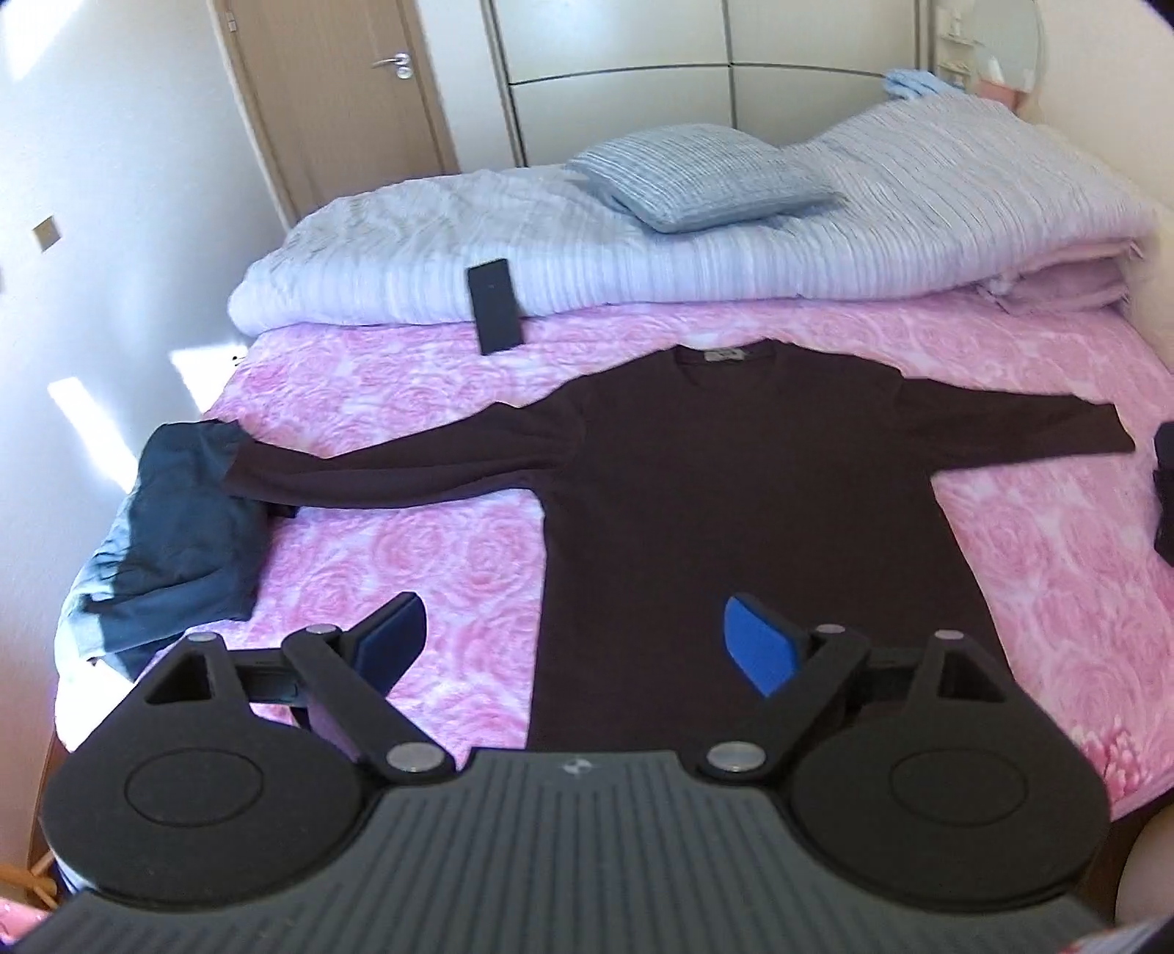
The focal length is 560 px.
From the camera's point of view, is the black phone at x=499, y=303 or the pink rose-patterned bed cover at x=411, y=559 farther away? The black phone
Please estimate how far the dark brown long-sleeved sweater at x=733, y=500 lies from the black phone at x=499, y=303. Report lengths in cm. 51.7cm
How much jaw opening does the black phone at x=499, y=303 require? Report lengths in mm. 79mm
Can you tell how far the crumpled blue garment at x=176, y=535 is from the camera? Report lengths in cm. 64.6cm
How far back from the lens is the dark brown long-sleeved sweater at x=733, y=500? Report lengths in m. 0.620m
